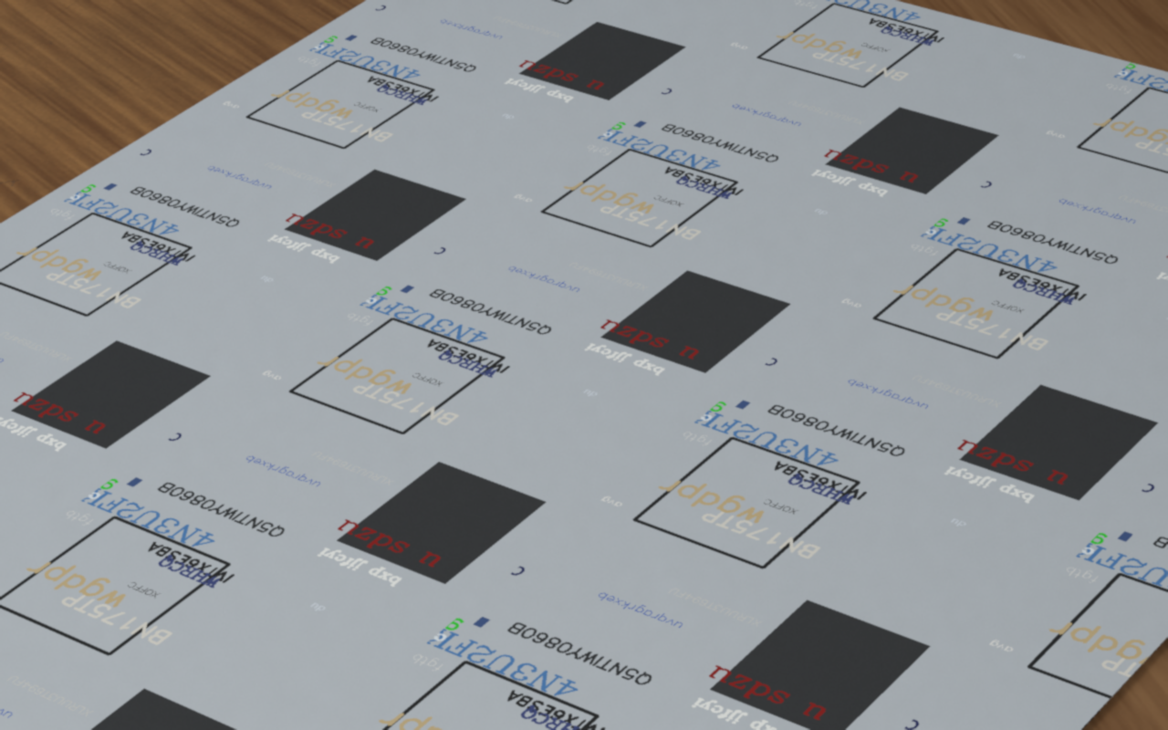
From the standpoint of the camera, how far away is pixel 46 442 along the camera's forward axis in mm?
499

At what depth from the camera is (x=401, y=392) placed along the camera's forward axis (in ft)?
1.658

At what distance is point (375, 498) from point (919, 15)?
169 mm

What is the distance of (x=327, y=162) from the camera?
0.566m

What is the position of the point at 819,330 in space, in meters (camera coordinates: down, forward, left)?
(-0.005, 0.514, -0.035)

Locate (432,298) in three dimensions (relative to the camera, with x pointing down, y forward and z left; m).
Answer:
(-0.010, 0.528, 0.023)

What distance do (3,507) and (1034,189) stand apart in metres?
0.173

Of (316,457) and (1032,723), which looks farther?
(316,457)

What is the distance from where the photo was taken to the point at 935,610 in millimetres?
454

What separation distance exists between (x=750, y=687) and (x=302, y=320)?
0.379 ft

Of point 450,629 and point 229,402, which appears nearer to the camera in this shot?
point 450,629

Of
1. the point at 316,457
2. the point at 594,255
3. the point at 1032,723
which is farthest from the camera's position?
the point at 594,255

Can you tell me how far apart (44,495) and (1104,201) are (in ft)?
0.573

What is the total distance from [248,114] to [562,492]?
0.129 metres

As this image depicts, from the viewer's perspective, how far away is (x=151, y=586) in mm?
467

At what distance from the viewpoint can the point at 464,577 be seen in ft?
1.526

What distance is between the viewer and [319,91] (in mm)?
588

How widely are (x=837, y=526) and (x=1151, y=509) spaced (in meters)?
0.043

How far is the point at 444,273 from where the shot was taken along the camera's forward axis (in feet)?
1.752

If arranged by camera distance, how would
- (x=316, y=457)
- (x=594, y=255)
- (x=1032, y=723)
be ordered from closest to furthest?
(x=1032, y=723)
(x=316, y=457)
(x=594, y=255)

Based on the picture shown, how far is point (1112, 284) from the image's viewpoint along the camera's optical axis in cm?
52.1

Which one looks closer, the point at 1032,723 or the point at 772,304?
the point at 1032,723

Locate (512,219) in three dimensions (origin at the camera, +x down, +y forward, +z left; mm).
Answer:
(-23, 547, 11)
